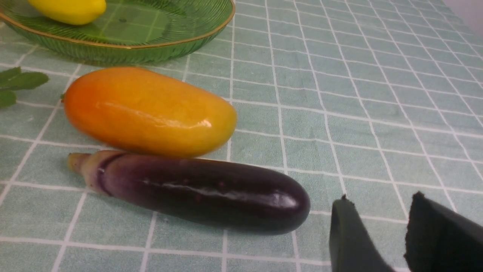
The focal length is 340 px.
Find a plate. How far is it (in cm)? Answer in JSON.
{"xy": [146, 31], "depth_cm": 39.1}
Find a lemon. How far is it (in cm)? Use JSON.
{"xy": [76, 12], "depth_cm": 34.8}
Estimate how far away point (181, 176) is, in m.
0.202
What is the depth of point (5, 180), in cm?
22.6
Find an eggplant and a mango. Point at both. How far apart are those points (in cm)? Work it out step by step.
Eggplant: at (232, 195), depth: about 19.9 cm
Mango: at (143, 112), depth: about 22.6 cm
Offset in the image plane: about 7.9 cm
Depth offset = 22.6 - 19.9 = 2.7 cm
Straight-line distance = sqrt(offset in the image plane^2 + depth offset^2) = sqrt(7.9^2 + 2.7^2) = 8.3 cm
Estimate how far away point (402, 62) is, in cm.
45.4
